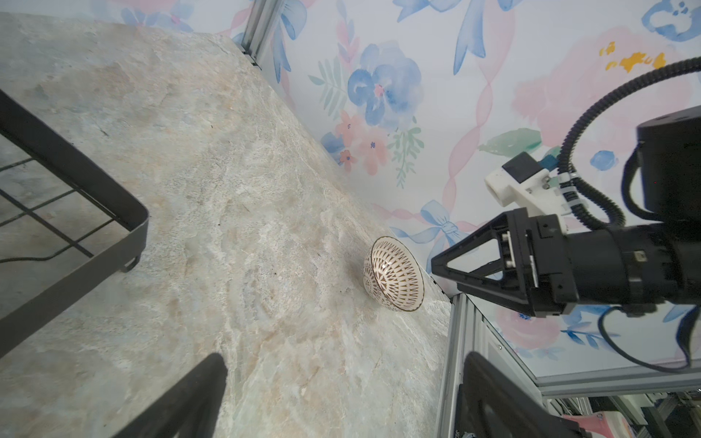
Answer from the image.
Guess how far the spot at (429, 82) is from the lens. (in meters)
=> 0.443 meters.
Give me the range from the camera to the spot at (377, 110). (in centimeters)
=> 50.7 centimeters.
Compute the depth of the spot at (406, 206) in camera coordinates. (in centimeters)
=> 56.6 centimeters.
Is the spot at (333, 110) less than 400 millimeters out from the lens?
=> No.
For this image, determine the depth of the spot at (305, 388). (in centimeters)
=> 27.2 centimeters.
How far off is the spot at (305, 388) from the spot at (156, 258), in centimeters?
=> 20.2 centimeters.
